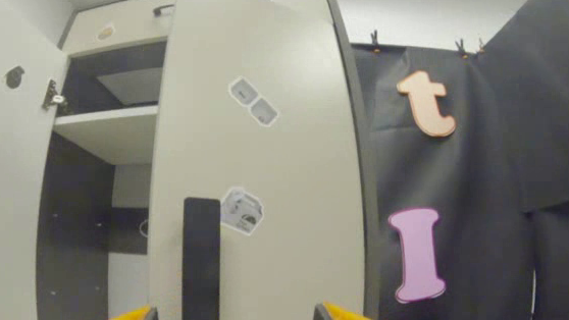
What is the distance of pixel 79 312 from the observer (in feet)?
1.537

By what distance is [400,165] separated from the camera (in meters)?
1.043

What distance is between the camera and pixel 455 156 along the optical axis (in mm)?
1021

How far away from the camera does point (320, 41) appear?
1.604 ft

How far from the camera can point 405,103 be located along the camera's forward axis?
43.66 inches

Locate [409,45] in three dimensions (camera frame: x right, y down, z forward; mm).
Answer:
(522, -525, 1187)

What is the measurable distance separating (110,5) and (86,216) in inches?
19.68

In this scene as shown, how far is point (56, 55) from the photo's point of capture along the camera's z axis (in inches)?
17.61

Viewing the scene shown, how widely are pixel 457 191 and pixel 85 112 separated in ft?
3.559

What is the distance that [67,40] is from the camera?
49.0cm

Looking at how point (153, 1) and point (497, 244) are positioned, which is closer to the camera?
point (153, 1)

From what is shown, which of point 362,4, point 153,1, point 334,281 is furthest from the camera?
point 362,4

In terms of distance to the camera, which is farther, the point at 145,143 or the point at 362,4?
the point at 362,4

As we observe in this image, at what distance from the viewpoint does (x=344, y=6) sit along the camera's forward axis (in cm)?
128.1

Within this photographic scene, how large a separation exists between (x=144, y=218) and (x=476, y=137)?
3.594 ft

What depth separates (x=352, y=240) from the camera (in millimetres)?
400

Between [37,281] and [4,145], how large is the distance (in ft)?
0.823

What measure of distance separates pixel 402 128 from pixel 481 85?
0.421 meters

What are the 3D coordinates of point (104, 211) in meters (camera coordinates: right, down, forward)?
(-0.397, 0.128, 0.637)

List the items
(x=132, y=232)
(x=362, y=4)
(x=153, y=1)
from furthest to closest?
(x=362, y=4) → (x=132, y=232) → (x=153, y=1)

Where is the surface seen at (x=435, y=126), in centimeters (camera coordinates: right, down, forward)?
(53.9, -13.7, 106.4)

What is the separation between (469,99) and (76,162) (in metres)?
1.255

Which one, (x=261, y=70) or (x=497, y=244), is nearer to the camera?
(x=261, y=70)
